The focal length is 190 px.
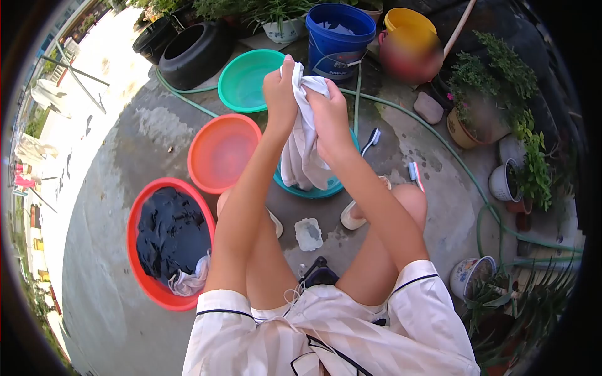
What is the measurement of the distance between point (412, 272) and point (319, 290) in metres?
0.287

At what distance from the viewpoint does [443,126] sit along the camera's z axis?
811mm

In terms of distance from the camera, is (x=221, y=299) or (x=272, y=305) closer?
(x=221, y=299)

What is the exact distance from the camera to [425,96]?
0.829 m

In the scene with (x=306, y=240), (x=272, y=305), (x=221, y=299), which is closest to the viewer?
(x=221, y=299)

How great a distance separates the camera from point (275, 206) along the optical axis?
2.602 ft

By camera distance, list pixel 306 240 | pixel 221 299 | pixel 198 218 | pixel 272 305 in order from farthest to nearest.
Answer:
1. pixel 306 240
2. pixel 198 218
3. pixel 272 305
4. pixel 221 299

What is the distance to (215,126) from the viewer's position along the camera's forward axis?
0.775 meters

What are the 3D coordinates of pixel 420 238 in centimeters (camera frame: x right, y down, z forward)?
(19.3, 8.2, 24.9)

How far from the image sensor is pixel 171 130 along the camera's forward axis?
970 millimetres

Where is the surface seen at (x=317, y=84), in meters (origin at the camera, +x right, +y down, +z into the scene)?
(0.027, -0.132, 0.225)

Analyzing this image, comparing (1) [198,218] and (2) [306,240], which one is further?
(2) [306,240]

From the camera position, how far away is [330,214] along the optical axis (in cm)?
76.0

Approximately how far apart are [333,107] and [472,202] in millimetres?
1015

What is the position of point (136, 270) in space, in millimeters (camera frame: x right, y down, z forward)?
(-804, 425, 643)

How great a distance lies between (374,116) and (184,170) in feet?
3.378

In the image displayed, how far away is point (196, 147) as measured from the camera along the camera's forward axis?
2.541 ft

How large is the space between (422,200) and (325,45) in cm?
72.7

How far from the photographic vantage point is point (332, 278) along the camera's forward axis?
52.2 cm

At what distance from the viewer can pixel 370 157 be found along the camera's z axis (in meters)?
0.838

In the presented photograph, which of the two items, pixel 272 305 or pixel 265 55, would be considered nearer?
pixel 272 305

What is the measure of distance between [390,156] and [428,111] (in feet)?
1.232

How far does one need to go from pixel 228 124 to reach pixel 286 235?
1.756 feet
